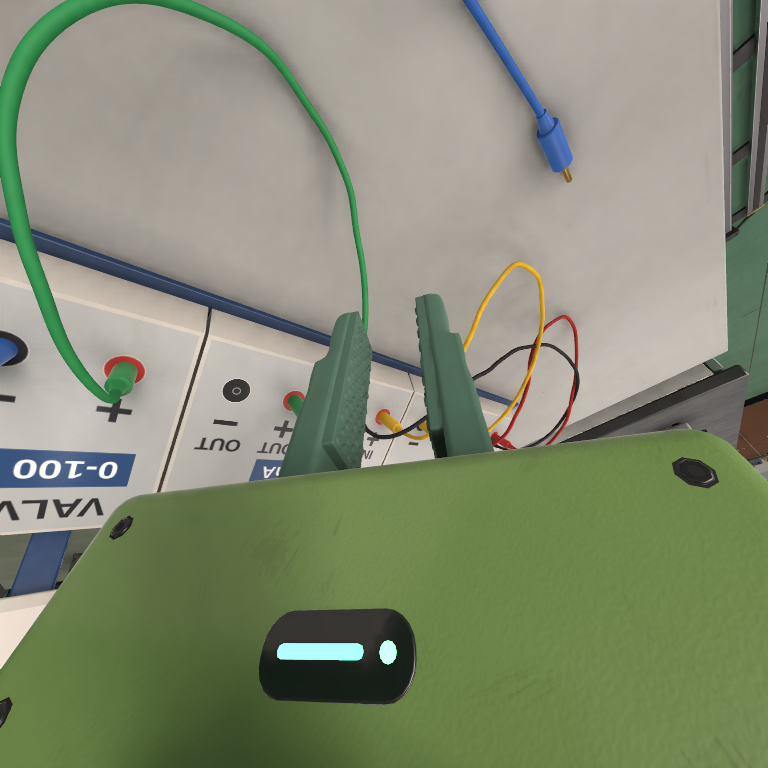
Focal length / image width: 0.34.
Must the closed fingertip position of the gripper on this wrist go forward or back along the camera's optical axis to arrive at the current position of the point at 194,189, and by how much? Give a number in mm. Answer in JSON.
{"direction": "forward", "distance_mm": 30}

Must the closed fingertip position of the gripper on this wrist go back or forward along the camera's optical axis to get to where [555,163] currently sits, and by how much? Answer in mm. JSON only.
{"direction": "forward", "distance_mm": 54}

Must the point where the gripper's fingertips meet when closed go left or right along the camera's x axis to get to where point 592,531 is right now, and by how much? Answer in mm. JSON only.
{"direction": "right", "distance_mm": 22}

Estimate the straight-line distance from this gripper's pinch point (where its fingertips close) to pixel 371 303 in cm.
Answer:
13.9

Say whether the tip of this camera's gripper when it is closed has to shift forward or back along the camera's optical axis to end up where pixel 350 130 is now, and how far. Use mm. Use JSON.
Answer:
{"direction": "forward", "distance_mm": 24}

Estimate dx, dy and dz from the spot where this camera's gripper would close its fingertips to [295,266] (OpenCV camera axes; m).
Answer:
(-0.073, -0.055, 0.085)

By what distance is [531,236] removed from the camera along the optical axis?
0.253 m

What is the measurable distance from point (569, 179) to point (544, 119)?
5.2 cm

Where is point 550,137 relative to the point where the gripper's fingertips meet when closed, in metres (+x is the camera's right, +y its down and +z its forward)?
(0.099, -0.116, 0.039)

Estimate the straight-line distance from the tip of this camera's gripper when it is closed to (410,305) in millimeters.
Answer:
153

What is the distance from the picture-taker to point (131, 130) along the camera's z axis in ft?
0.481

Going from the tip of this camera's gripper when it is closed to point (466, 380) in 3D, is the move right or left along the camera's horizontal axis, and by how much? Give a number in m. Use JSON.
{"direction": "right", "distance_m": 0.018}

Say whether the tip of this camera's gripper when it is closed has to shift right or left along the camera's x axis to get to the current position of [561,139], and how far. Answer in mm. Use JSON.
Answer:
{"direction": "right", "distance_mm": 107}

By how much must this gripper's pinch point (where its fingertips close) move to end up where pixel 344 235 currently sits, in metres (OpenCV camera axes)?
(-0.033, -0.073, 0.073)

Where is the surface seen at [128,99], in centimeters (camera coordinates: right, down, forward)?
(-12.1, -13.4, 13.8)

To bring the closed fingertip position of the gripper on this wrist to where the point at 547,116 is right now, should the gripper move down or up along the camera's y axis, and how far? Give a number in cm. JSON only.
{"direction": "up", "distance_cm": 12.3}

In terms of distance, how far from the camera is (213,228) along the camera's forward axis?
19.1cm

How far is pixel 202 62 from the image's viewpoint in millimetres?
134
